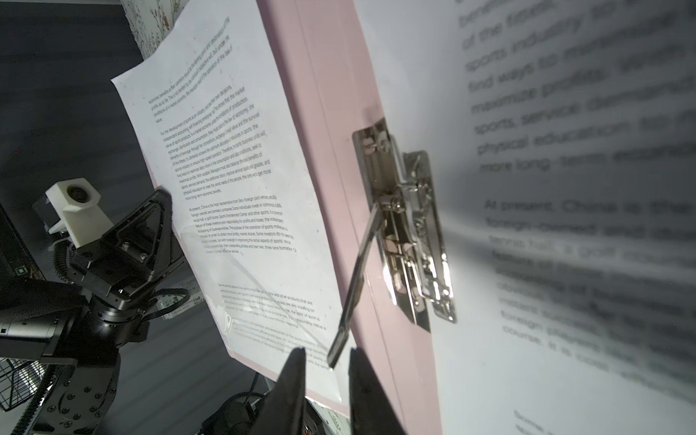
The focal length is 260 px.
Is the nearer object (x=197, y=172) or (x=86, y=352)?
(x=197, y=172)

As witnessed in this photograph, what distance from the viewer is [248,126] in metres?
0.155

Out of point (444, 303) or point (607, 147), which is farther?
point (444, 303)

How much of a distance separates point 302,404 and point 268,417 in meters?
0.019

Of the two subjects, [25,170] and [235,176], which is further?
[25,170]

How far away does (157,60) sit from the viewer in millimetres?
197

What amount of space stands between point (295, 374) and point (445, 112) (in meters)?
0.088

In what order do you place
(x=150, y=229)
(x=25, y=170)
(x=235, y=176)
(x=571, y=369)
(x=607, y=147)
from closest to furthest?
1. (x=607, y=147)
2. (x=571, y=369)
3. (x=235, y=176)
4. (x=150, y=229)
5. (x=25, y=170)

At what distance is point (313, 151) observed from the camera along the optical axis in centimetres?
13.2

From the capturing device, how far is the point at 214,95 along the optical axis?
0.165 m

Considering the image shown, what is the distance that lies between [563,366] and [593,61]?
3.22 inches

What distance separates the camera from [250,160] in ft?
0.544

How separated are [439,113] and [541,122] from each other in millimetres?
26

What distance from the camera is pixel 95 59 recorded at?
1.544ft

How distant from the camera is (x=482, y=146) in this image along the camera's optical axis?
0.263 feet

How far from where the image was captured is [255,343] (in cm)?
26.9

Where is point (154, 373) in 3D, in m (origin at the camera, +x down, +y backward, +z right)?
(0.350, -0.589, -0.466)

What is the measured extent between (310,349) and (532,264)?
17.5 cm

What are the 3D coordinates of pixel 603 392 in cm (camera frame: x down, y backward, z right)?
(4.7, -8.2, 7.4)

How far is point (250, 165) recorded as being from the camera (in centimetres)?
16.8

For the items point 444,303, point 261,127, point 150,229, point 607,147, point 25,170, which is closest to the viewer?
point 607,147

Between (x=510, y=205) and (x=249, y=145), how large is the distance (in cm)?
14.3

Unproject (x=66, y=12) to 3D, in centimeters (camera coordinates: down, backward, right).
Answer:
(-36.2, -43.9, -52.9)
